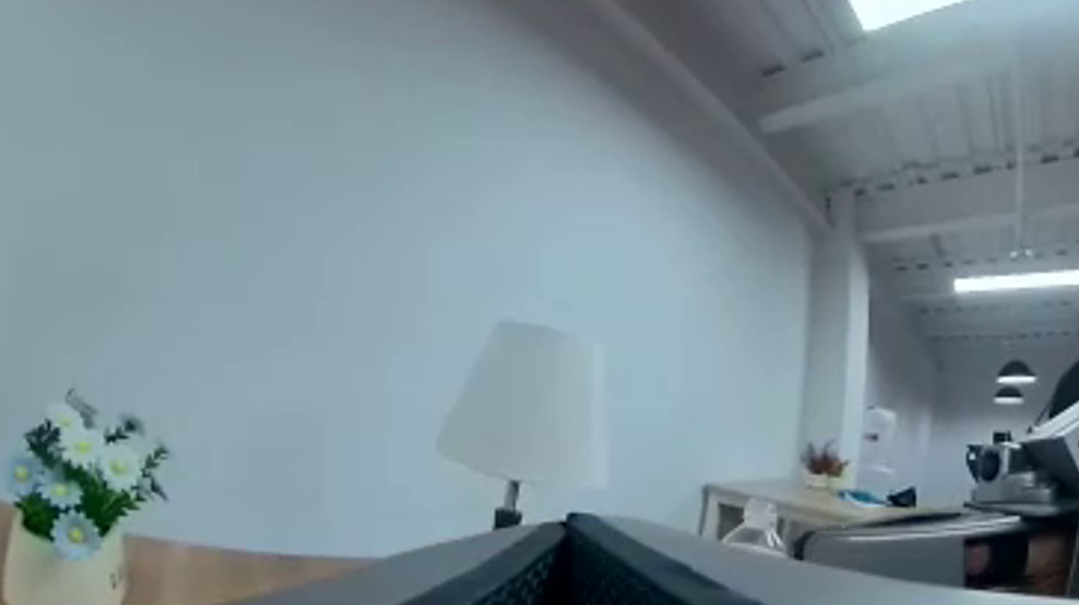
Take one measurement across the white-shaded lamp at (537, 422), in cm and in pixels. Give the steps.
Actual size ≈ 18.0 cm
Endpoints: (442, 426), (602, 420)
Size in the image = √((602 - 442)² + (426 - 420)²) = 160 px
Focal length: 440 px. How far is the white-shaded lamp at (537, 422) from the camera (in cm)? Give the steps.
Distance from the camera = focal length · actual size / size in the image = 440 · 18.0 / 160 = 49.5 cm
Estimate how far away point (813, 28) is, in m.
1.783
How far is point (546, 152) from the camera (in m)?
1.455
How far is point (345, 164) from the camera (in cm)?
106.2
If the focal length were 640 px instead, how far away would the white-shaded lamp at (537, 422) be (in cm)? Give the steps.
Distance from the camera = focal length · actual size / size in the image = 640 · 18.0 / 160 = 72.0 cm
